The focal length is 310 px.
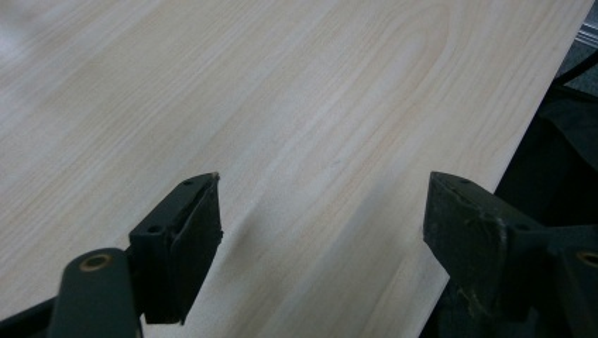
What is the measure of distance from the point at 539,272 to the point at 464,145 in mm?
75

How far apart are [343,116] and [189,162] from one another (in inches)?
2.76

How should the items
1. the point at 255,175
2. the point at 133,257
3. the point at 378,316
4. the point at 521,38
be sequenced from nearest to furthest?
the point at 133,257 < the point at 378,316 < the point at 255,175 < the point at 521,38

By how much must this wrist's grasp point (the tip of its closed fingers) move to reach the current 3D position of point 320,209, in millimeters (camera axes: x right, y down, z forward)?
(-1, 8, 7)

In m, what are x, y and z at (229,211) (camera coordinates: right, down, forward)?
(-0.028, 0.017, 0.122)

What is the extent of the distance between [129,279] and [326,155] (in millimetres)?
88

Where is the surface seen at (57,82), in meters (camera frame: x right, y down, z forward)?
(-0.122, -0.044, 0.153)

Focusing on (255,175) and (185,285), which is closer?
(185,285)

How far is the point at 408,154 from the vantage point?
12.8 cm

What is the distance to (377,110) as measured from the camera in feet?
0.45

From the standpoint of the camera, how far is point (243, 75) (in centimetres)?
14.8

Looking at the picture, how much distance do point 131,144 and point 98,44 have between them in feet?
0.22

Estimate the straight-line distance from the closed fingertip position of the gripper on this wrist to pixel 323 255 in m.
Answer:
0.03

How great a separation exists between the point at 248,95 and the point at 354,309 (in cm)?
10.1

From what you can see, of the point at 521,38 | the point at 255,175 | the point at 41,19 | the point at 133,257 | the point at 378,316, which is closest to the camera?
the point at 133,257

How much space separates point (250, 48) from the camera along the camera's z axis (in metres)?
0.15

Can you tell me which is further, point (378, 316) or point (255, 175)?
point (255, 175)

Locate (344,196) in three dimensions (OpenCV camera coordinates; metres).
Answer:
(0.018, 0.011, 0.122)

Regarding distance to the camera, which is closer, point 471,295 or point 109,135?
point 471,295

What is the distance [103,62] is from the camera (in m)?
0.16

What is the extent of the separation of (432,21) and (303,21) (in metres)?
0.07

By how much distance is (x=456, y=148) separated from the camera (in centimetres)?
12.7

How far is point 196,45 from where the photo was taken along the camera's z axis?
0.16m

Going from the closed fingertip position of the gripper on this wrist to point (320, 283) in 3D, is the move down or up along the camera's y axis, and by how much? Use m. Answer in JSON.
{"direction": "down", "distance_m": 0.034}

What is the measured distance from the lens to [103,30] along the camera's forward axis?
0.17m

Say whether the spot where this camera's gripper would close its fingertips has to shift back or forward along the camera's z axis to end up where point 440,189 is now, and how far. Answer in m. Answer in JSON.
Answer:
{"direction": "back", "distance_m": 0.029}

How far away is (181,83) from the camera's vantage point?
14.8 centimetres
